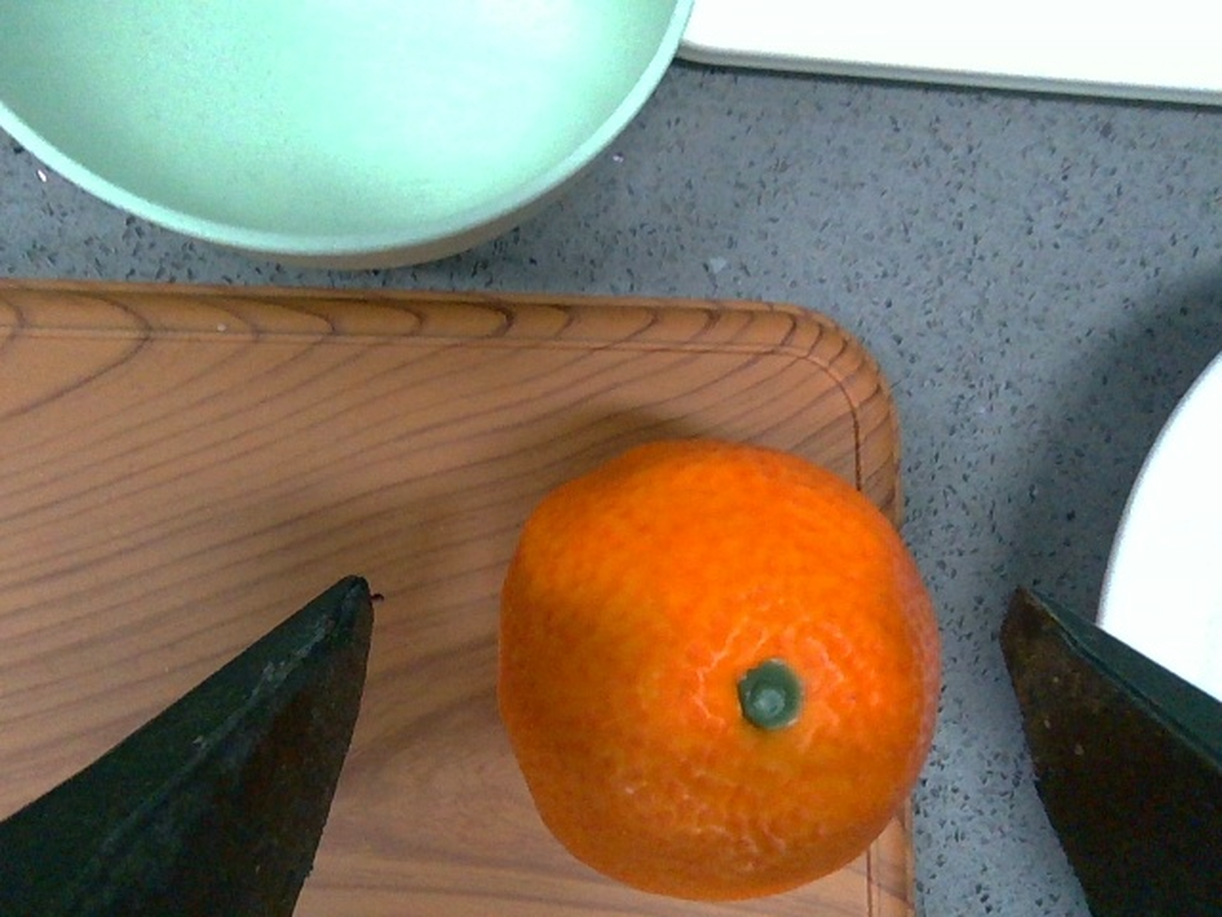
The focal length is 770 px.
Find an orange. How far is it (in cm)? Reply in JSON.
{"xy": [715, 669], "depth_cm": 9.8}
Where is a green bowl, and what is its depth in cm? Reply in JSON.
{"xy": [323, 113], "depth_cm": 17.2}
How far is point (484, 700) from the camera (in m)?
0.16
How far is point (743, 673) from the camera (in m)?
0.10
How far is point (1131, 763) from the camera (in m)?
0.08
